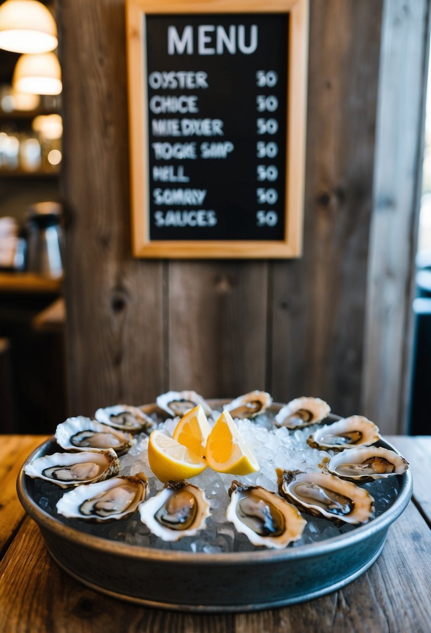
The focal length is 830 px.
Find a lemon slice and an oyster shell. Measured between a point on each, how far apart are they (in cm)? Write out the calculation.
Lemon slice: at (229, 448), depth ≈ 87.6 cm
Oyster shell: at (326, 496), depth ≈ 85.4 cm
Offset across the image ≈ 10.9 cm
Depth offset = 87.6 - 85.4 = 2.2 cm
Straight-line distance = sqrt(offset across the image^2 + depth offset^2) = sqrt(10.9^2 + 2.2^2) = 11.1 cm
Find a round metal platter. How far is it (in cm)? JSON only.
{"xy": [213, 568], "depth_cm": 73.6}
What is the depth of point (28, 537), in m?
0.898
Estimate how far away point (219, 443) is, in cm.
89.0
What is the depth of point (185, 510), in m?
0.830
